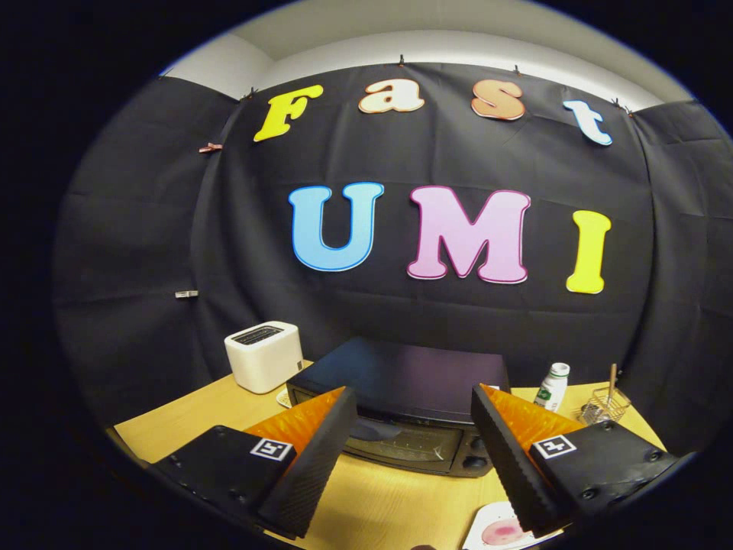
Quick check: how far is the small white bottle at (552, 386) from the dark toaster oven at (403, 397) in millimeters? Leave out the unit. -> 288
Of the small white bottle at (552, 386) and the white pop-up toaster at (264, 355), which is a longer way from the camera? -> white pop-up toaster
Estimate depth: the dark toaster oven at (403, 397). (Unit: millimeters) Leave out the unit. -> 282
